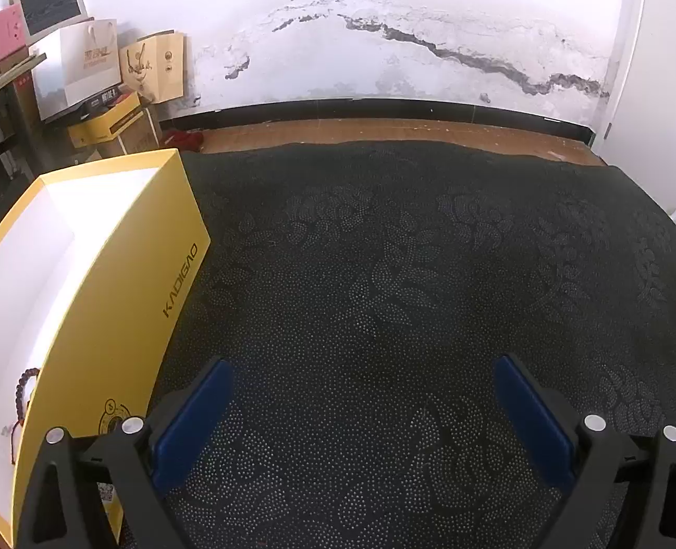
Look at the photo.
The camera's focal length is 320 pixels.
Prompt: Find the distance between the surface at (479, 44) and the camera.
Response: 109.7 cm

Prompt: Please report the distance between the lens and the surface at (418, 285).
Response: 26.0 cm

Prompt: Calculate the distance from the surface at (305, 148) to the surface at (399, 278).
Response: 24.8 cm

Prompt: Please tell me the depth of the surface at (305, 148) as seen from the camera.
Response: 41.2 cm

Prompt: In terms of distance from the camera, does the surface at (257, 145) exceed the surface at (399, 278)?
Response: Yes

